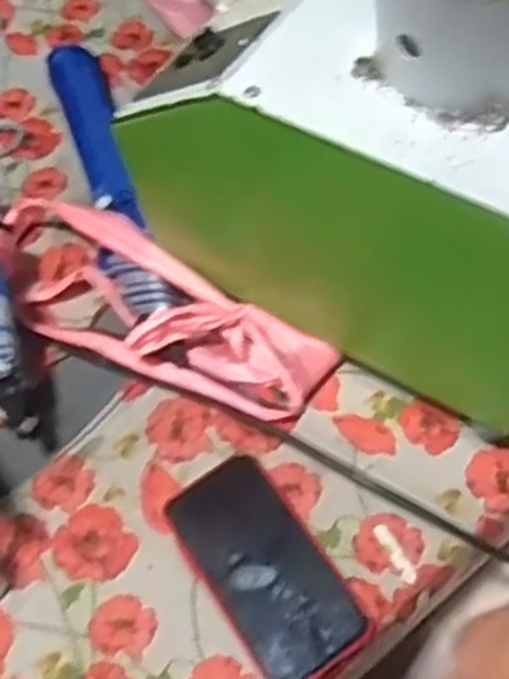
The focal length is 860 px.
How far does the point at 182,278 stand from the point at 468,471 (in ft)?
0.798

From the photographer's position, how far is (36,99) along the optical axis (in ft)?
2.538

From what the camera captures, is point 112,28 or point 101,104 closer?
point 101,104

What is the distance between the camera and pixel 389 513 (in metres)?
0.552

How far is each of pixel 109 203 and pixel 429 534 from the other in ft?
1.111

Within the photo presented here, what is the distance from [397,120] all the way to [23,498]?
35.9 cm

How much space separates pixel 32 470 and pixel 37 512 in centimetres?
3.1

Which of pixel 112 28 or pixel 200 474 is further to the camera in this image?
pixel 112 28

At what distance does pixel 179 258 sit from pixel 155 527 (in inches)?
7.50

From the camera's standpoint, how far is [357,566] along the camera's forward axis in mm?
540

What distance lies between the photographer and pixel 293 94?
426mm

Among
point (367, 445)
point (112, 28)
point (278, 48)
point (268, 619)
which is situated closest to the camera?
point (278, 48)

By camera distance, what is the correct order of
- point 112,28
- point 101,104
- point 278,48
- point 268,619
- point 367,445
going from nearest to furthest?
1. point 278,48
2. point 268,619
3. point 367,445
4. point 101,104
5. point 112,28

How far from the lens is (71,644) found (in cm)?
53.9

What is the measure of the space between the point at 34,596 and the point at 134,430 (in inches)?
4.87

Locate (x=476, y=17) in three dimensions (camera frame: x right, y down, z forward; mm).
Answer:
(99, -142, 370)

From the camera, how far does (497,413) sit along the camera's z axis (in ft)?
1.781

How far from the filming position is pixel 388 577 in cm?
53.6

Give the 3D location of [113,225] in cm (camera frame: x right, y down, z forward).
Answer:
(-10.4, -8.5, 64.4)

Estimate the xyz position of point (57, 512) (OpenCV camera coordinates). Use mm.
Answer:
(-129, 114, 583)

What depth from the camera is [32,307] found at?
2.177 ft

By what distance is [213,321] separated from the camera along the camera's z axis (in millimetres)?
607

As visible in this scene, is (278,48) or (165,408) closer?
(278,48)
